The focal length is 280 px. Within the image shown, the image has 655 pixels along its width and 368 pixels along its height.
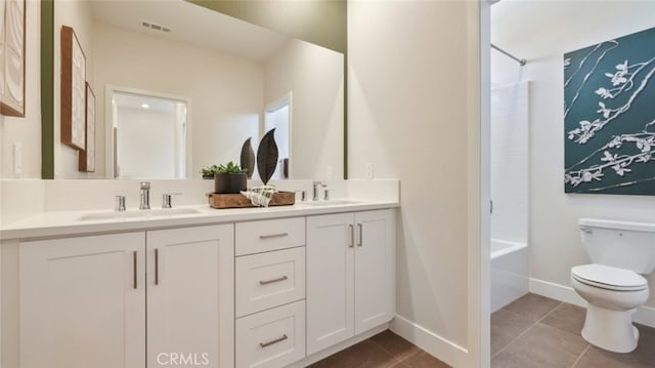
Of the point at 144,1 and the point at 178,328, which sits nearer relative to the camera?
the point at 178,328

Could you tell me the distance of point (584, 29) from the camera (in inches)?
89.7

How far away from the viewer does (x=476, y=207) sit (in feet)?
4.80

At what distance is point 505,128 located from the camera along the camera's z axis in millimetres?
2719

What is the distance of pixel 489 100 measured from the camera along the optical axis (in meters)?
1.49

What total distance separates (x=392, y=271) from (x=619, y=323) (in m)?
1.37

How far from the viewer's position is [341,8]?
7.54 feet

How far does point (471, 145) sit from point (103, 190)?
6.22 feet

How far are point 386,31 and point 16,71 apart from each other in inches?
75.1

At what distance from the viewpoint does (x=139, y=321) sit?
1.05 meters

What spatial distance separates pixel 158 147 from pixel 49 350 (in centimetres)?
100

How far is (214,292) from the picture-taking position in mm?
1204

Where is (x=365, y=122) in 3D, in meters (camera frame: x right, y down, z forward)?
(0.29, -0.46, 2.14)

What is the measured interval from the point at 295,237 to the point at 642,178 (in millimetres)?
2466

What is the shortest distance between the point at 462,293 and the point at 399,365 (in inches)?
20.8

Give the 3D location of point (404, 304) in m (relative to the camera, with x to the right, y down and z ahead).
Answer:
(0.50, 0.79, 1.85)

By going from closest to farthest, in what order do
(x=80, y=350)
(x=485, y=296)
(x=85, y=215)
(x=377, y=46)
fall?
(x=80, y=350) < (x=85, y=215) < (x=485, y=296) < (x=377, y=46)

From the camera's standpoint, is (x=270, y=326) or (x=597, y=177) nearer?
(x=270, y=326)

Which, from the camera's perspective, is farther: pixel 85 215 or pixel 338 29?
pixel 338 29

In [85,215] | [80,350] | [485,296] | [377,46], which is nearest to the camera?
[80,350]

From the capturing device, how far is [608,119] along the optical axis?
2.15 meters

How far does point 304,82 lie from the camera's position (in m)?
2.17

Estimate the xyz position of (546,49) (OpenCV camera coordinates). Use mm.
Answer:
(1907, -1170, 2477)
